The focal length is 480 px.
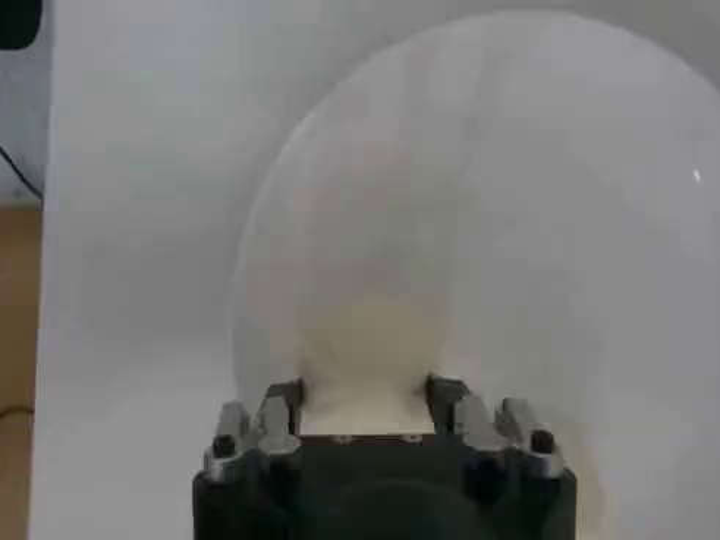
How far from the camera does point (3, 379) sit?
0.84m

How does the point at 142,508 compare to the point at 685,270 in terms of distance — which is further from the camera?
the point at 685,270

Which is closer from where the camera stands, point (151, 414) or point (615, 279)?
point (151, 414)

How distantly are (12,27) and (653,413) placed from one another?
881 mm

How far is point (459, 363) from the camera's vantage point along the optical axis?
25.7 centimetres

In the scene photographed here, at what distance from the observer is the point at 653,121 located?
256 mm

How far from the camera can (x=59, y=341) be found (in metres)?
0.23

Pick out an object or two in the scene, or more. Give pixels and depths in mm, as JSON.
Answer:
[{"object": "plate", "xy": [577, 220], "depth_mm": 265}, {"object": "bun", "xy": [367, 345], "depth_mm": 246}]

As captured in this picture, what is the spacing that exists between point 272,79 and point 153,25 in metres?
0.06

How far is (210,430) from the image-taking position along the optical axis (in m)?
0.24

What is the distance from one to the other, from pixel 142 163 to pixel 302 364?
0.13m

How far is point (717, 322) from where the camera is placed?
276 millimetres

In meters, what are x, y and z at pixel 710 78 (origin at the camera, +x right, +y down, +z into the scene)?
(0.204, -0.111, 0.284)

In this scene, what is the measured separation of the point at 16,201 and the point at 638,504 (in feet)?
2.84

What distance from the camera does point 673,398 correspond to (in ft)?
0.91

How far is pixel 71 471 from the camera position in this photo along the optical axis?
0.755 ft

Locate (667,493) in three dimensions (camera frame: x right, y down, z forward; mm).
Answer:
(176, 128, 275)

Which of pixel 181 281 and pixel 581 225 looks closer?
pixel 181 281
